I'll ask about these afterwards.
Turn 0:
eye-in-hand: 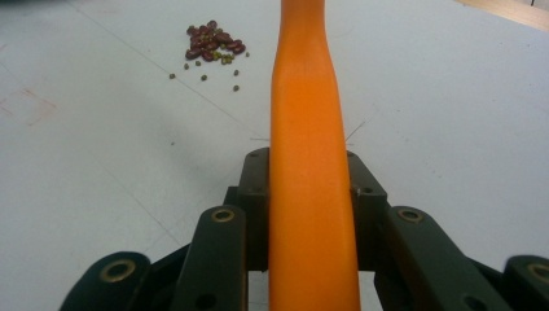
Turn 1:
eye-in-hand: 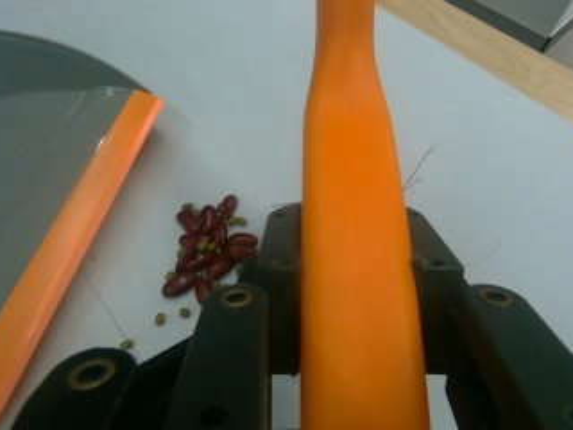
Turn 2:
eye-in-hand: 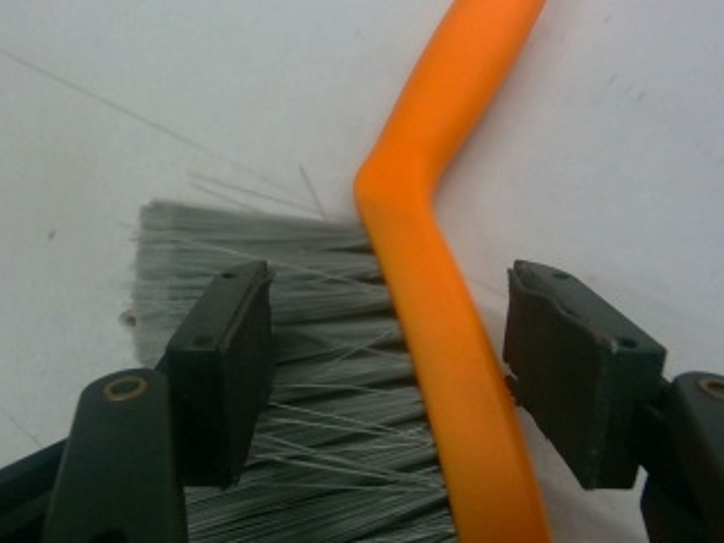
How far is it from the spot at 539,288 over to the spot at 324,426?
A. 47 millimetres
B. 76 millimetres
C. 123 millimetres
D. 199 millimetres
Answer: A
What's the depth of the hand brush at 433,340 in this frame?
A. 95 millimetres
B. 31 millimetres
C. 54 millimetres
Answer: A
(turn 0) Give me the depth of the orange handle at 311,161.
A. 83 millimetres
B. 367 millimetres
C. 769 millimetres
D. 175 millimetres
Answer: A
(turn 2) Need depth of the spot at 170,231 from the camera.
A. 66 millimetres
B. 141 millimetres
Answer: B
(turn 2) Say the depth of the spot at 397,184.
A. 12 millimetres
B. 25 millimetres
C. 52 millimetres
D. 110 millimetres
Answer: D
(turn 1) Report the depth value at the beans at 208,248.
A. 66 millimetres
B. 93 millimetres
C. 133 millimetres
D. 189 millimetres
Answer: D
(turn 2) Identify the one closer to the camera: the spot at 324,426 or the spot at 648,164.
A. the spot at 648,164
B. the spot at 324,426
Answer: B
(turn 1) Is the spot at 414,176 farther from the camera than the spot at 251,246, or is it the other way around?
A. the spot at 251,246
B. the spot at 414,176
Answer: B
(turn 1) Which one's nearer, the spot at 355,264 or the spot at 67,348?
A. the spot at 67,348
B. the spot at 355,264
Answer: B
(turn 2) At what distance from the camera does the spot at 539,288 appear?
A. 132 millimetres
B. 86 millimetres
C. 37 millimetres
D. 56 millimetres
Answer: B
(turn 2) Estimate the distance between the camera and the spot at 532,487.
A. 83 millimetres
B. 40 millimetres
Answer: A
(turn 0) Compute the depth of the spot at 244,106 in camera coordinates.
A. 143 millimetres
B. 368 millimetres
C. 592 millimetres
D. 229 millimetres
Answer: D
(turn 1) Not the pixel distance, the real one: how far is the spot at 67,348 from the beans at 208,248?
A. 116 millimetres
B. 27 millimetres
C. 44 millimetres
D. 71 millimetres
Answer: D
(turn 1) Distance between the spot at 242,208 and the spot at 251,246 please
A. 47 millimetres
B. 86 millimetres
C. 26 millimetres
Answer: C
